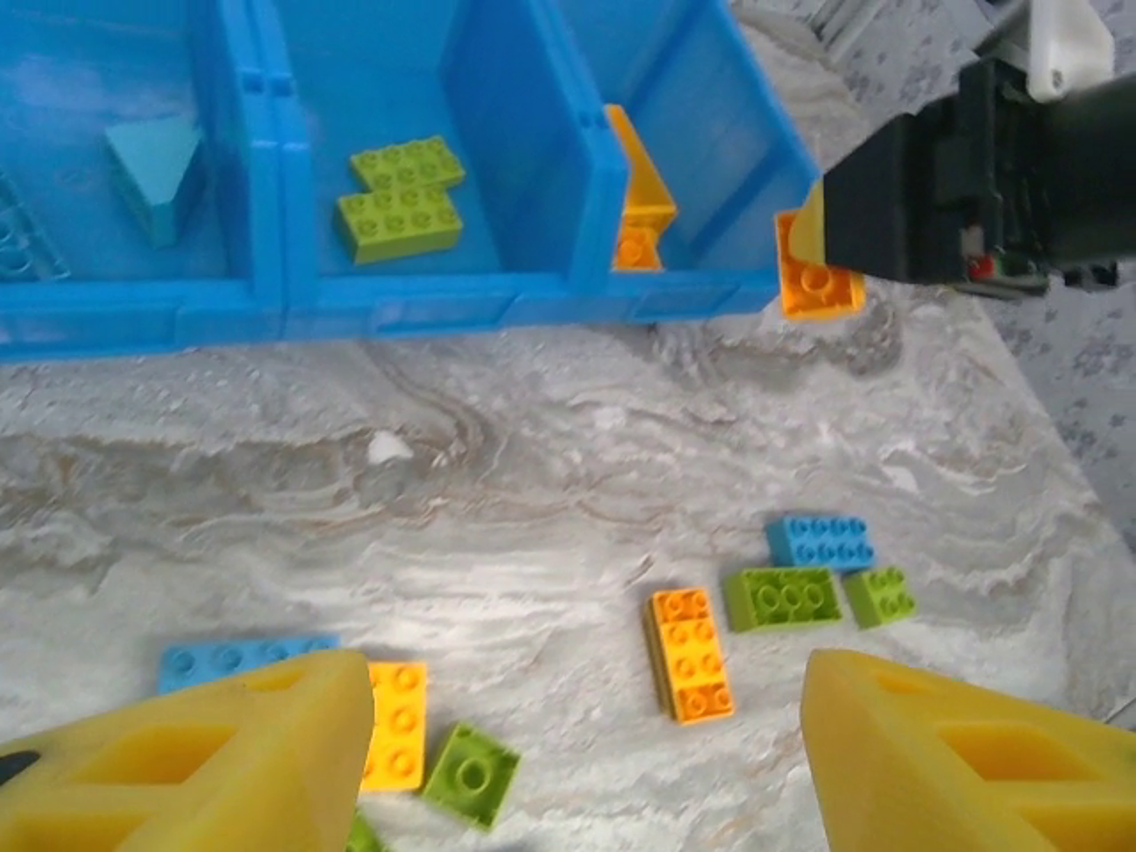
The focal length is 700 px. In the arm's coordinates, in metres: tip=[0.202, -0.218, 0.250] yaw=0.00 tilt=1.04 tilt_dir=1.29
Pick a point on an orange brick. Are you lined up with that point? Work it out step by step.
Orange brick: at (396, 755)
Going straight down, the gripper lands at: (338, 783)
Gap right in the image ~ 0.018 m
Gap up in the image ~ 0.010 m
Image right, in the arm's axes = (cos(yaw), sin(yaw)) = (cos(0.00), sin(0.00)) = (1.000, 0.000)
Image up, in the arm's axes = (-sin(yaw), cos(yaw)) = (0.000, 1.000)
Move = gap right * image right + gap up * image up = 0.018 * (1.000, 0.000) + 0.010 * (0.000, 1.000) = (0.018, 0.010) m
New position = tip + move = (0.202, -0.218) + (0.018, 0.010) = (0.220, -0.208) m
Distance to move = sqrt(0.018**2 + 0.010**2) = 0.021 m
Lined up (within 0.02 m)? 0.021 >= 0.02, so no
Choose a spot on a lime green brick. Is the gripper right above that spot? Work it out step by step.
Lime green brick: at (384, 226)
Going straight down, the gripper lands at: (338, 783)
Gap right in the image ~ -0.026 m (measured parallel to the ground, though from here the point appears right of the landing spot)
Gap up in the image ~ 0.271 m
Image right, in the arm's axes = (cos(yaw), sin(yaw)) = (cos(0.00), sin(0.00)) = (1.000, 0.000)
Image up, in the arm's axes = (-sin(yaw), cos(yaw)) = (0.000, 1.000)
Move = gap right * image right + gap up * image up = -0.026 * (1.000, 0.000) + 0.271 * (0.000, 1.000) = (-0.026, 0.271) m
New position = tip + move = (0.202, -0.218) + (-0.026, 0.271) = (0.176, 0.053) m
Distance to move = sqrt((-0.026)**2 + 0.271**2) = 0.272 m
Lined up (within 0.02 m)? 0.272 >= 0.02, so no
